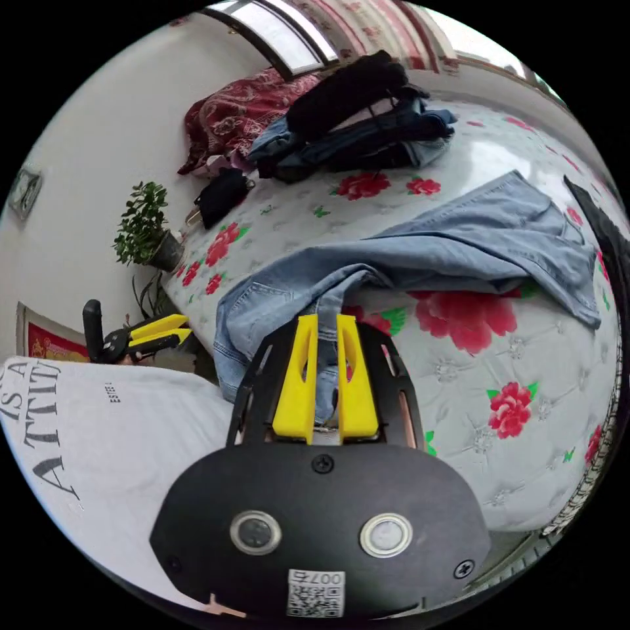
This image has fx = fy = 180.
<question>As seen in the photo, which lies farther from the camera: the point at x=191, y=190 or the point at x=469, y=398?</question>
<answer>the point at x=191, y=190</answer>
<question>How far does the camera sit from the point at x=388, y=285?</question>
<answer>27.8 centimetres</answer>
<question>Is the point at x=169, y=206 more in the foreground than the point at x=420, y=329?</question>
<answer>no</answer>
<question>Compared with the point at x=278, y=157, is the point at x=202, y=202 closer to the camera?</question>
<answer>no</answer>
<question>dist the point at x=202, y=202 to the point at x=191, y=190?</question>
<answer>45.5 centimetres</answer>
